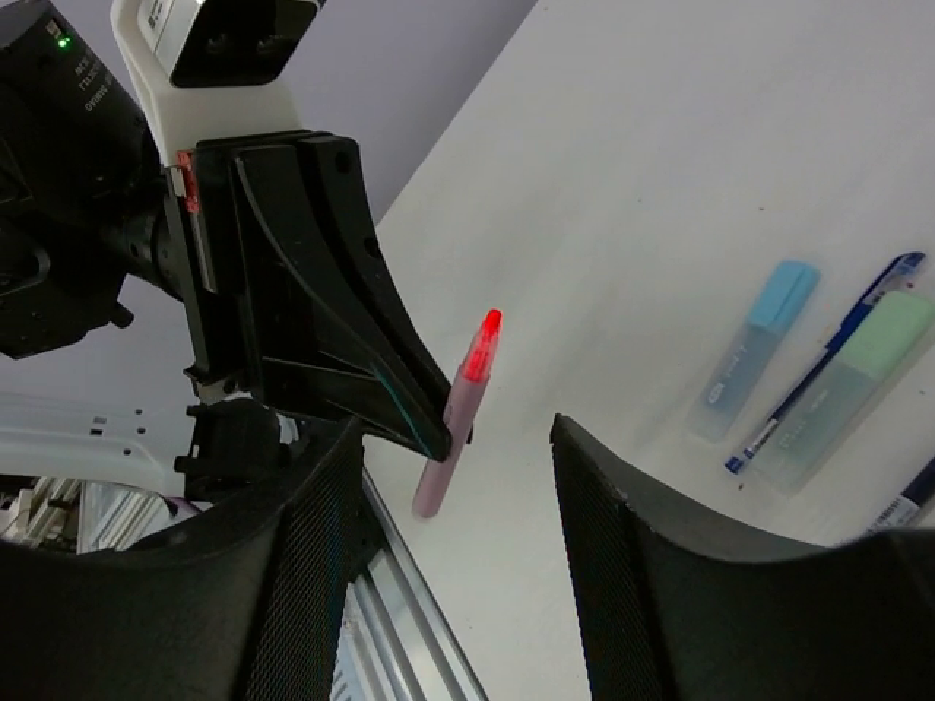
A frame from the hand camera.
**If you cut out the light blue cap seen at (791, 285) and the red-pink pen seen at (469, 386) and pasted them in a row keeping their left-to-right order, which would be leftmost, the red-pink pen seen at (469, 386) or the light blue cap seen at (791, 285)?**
The red-pink pen

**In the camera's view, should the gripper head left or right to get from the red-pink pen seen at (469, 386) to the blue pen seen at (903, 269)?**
Right

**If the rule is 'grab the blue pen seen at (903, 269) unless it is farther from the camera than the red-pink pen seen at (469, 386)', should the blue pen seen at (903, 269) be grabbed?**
No

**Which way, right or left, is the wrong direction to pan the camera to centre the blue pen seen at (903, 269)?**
Left

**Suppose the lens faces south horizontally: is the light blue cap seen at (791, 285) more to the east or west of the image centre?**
West

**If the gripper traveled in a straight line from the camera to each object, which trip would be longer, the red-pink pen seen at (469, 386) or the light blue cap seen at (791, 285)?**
The light blue cap

